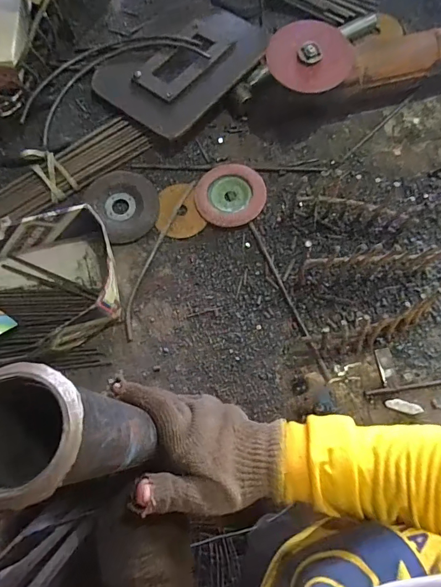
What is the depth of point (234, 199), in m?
0.52
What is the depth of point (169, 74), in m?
0.55
